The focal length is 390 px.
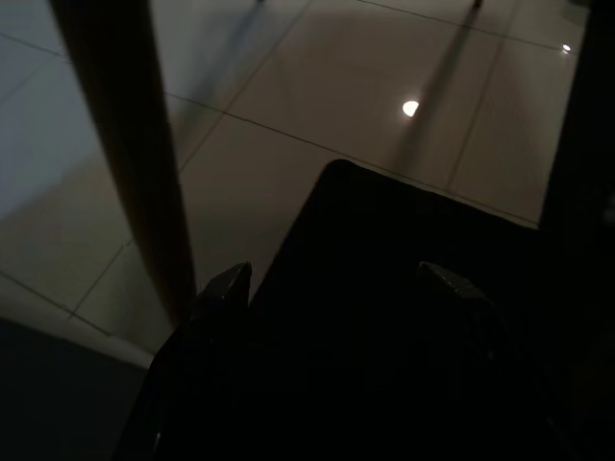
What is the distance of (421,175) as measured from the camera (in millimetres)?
854

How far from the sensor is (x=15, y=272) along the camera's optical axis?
2.567ft

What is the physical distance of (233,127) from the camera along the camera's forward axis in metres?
0.92

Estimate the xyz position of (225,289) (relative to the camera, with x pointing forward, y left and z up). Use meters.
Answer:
(0.093, 0.020, -0.014)

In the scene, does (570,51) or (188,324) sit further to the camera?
(570,51)

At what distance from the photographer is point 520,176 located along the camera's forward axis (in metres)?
0.86

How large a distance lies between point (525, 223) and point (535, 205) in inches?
2.12

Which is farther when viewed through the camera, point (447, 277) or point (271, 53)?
point (271, 53)

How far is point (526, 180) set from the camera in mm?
853

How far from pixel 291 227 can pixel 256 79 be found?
1.420ft

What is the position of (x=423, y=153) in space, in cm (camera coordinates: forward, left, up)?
(87.9, -26.0, 18.0)

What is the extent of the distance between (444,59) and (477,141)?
0.28m

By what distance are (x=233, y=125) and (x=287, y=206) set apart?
25.9 centimetres

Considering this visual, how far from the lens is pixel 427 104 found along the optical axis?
3.104 feet

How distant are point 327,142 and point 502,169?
39.7cm

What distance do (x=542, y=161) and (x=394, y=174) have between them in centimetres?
34.5

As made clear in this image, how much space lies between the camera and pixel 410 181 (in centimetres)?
84.6

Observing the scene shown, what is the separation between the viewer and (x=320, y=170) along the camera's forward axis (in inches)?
33.97

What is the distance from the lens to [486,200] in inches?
32.64

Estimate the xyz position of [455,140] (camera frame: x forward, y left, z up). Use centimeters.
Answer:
(89.7, -34.2, 21.3)
